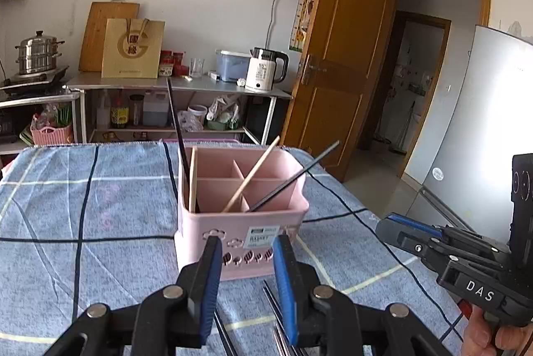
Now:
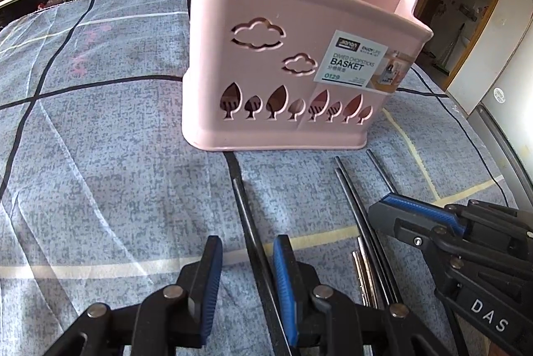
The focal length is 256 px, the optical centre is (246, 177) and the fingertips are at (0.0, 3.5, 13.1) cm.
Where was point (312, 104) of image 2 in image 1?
[244, 257]
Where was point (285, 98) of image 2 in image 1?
[230, 257]
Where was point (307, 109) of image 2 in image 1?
[243, 259]
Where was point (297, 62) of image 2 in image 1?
[233, 242]
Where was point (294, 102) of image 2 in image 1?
[235, 258]
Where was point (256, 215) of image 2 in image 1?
[220, 313]
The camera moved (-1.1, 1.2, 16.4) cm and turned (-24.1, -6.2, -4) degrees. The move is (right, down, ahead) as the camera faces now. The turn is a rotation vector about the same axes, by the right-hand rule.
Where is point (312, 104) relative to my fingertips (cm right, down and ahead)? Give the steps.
Same point in image 1: (244, 257)
Lens distortion: too large to triangulate
Depth ≈ 15.1 cm
Right of the camera ≈ 4.1 cm
Down from the camera ≈ -4.6 cm
From the fingertips = (right, down, depth) − fingertips = (4.1, -4.6, 15.1) − (0.0, 3.5, 13.1) = (4.1, -8.1, 2.0) cm
Would the fingertips close on that exact spot? no
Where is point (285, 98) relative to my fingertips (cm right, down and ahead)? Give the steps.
Same point in image 1: (230, 257)
Lens distortion: too large to triangulate
Depth ≈ 14.4 cm
Right of the camera ≈ 2.3 cm
Down from the camera ≈ -4.6 cm
From the fingertips = (right, down, depth) − fingertips = (2.3, -4.6, 14.4) − (0.0, 3.5, 13.1) = (2.3, -8.1, 1.3) cm
Would the fingertips close on that exact spot? no
